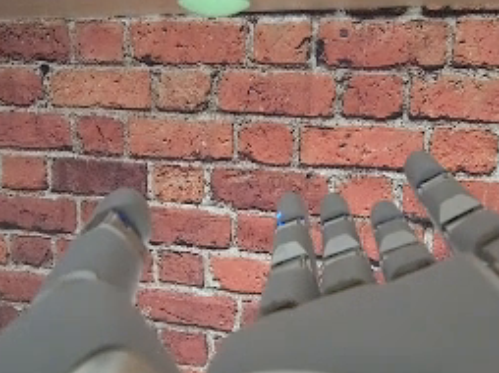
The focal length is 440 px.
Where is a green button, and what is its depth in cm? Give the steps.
Position in the image: (209, 0)
Endpoints: (179, 1), (250, 1)
Size in the image = 250 - 179 = 71 px
Actual size ≈ 6.7 cm
Distance = focal length · actual size / size in the image = 440 · 6.7 / 71 = 41.5 cm
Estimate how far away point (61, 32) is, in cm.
71.3
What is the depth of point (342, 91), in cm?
64.5
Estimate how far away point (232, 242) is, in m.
0.717
